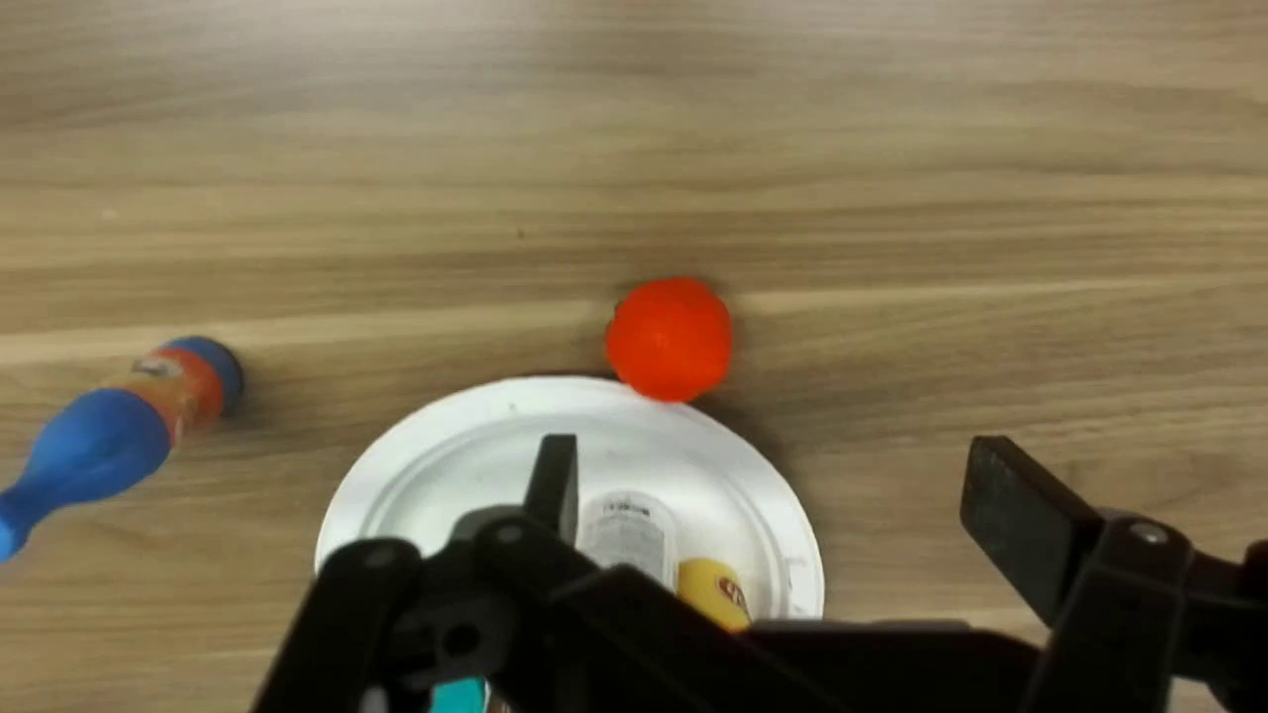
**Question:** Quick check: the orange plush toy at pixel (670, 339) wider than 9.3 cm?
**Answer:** No

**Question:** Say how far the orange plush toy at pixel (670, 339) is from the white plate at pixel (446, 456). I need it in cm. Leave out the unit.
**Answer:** 11.8

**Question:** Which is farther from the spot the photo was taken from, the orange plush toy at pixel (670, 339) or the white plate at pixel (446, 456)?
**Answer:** white plate

